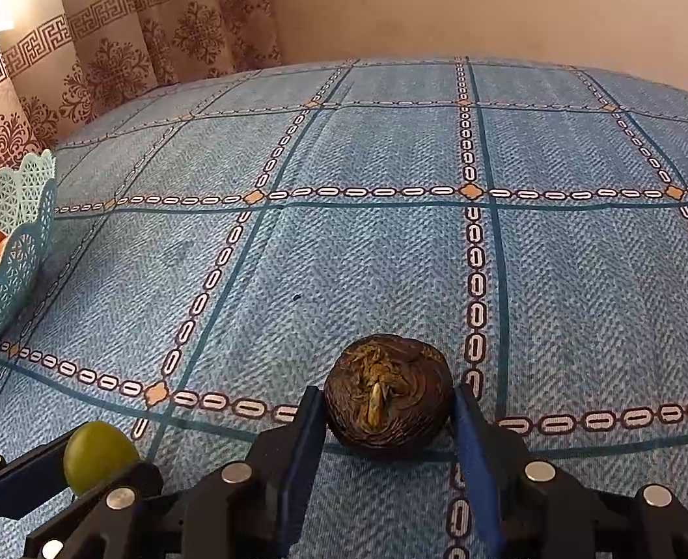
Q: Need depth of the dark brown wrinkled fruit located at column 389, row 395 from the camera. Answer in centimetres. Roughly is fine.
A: 11
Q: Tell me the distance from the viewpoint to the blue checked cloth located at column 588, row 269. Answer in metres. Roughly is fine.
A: 0.16
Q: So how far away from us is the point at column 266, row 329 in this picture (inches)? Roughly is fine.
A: 7
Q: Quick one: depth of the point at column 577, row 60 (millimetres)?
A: 845
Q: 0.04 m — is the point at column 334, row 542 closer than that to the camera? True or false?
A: False
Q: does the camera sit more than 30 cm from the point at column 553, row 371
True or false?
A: False
